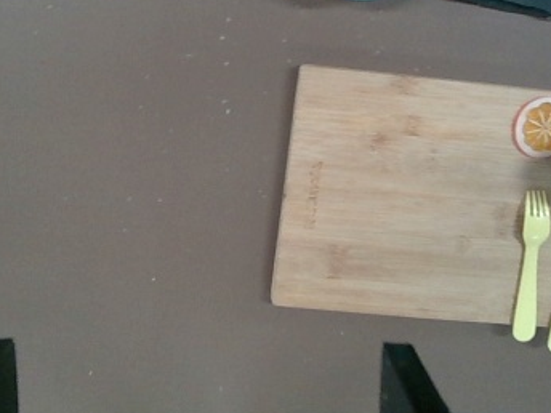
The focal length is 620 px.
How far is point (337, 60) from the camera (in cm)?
57.4
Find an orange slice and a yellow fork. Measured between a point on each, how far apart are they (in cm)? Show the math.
Orange slice: pixel (546, 122), depth ≈ 57.1 cm
Yellow fork: pixel (535, 205), depth ≈ 58.6 cm
Difference across the image ≈ 7.9 cm
Depth difference = 58.6 - 57.1 = 1.5 cm
Total distance = √(difference across the image² + depth difference²) = √(7.9² + 1.5²) = 8.0 cm
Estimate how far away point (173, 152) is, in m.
0.59
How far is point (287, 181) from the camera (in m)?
0.58
